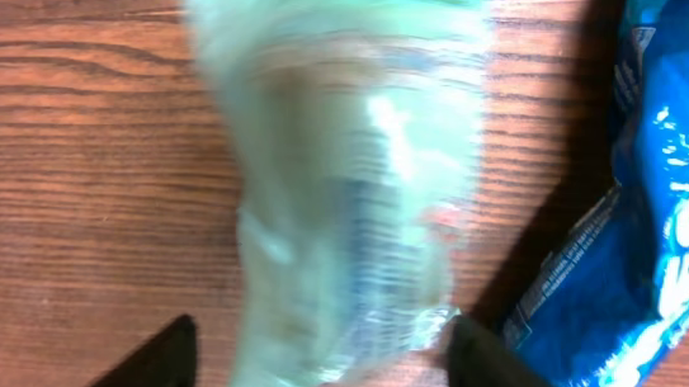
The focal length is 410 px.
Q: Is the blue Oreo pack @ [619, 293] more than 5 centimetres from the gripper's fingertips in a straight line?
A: Yes.
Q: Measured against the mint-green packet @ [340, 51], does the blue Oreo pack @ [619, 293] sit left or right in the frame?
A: right
